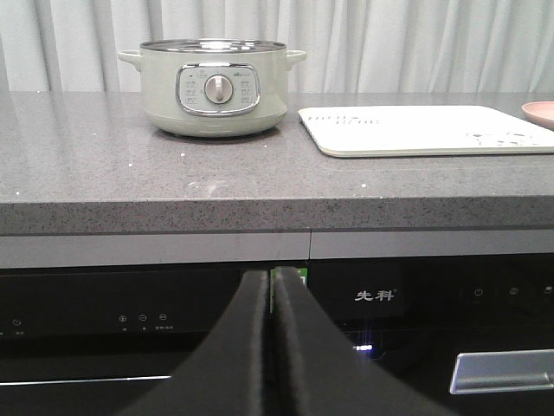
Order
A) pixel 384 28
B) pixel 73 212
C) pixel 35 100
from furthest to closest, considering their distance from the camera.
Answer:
pixel 384 28, pixel 35 100, pixel 73 212

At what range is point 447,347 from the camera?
59.3cm

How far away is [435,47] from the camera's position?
1060mm

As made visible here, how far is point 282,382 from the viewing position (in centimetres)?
9.7

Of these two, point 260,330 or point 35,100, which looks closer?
point 260,330

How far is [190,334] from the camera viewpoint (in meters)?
0.556

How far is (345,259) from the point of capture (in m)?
0.529

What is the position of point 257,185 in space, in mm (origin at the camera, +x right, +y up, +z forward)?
(-11, 4, 509)

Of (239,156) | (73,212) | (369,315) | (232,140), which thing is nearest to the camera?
(73,212)

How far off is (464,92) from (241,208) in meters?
0.864

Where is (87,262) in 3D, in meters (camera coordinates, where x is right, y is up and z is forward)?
(-0.208, -0.085, 0.502)

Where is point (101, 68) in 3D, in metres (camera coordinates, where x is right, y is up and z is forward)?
(-0.402, 0.294, 1.050)

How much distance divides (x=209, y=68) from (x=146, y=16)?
499 millimetres

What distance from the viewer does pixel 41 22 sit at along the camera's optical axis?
1013 millimetres

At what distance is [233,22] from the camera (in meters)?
1.005

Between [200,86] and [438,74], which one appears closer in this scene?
[200,86]

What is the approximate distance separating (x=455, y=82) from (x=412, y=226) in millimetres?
751

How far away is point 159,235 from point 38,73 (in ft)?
2.532

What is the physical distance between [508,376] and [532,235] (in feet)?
0.774

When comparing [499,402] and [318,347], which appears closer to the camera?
[318,347]

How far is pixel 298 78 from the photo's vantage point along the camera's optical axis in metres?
1.076

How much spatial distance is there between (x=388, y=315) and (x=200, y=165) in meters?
0.317

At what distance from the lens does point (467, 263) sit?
540mm
